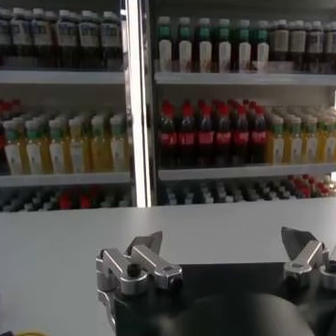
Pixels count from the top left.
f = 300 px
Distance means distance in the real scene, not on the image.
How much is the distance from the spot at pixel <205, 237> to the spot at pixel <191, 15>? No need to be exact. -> Roughly 1151 mm.
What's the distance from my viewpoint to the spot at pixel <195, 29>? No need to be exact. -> Roughly 1114 mm.
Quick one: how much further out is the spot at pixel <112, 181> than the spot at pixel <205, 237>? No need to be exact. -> Roughly 653 mm.
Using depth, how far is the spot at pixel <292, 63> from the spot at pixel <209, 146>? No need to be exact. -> Roughly 459 mm.
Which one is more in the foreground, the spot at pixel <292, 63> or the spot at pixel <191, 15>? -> The spot at pixel <292, 63>.
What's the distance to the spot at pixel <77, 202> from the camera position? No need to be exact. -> Roughly 1252 mm.
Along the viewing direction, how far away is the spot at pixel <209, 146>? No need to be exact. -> Roughly 1161 mm.
